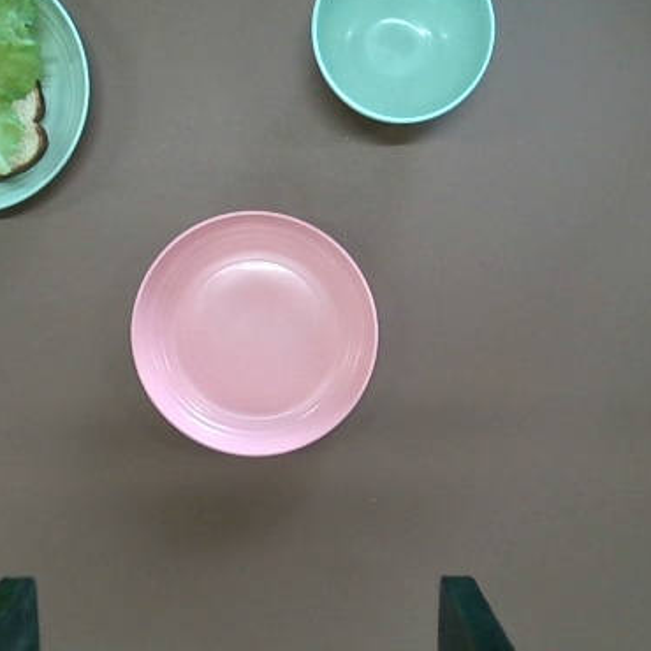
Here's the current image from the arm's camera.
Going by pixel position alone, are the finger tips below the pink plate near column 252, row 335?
Yes.
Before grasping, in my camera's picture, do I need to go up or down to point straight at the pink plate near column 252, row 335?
Move up in the image.
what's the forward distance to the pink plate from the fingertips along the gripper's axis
41.3 centimetres more.
